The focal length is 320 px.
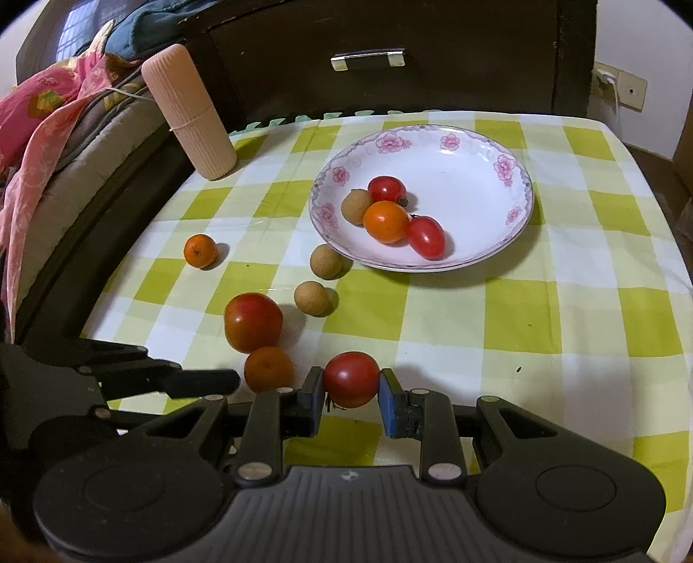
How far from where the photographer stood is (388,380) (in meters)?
0.122

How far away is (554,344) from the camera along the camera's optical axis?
179mm

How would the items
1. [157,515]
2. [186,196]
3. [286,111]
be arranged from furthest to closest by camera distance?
[286,111], [186,196], [157,515]

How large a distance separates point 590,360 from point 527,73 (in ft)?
1.042

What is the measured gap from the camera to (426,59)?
29.2cm

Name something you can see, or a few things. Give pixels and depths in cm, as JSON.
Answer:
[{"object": "checked tablecloth", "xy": [541, 312], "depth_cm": 19.4}, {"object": "small red tomato", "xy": [351, 379], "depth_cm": 13.3}]

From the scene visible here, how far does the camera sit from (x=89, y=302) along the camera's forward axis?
0.986 ft

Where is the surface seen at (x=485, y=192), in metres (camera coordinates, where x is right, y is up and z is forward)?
(0.119, 0.094, 0.250)

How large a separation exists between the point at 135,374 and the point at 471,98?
0.428m

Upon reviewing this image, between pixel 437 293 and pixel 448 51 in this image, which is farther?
pixel 448 51

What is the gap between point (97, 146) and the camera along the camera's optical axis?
10.77 inches

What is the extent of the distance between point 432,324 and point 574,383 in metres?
0.105

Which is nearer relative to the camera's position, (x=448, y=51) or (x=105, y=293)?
(x=448, y=51)

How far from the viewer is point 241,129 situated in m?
0.459

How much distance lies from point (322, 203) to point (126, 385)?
20.1 cm

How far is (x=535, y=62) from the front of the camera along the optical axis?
9.51 inches

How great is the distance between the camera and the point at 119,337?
26.9 cm

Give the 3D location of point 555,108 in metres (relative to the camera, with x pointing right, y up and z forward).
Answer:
(0.251, 0.234, 0.278)
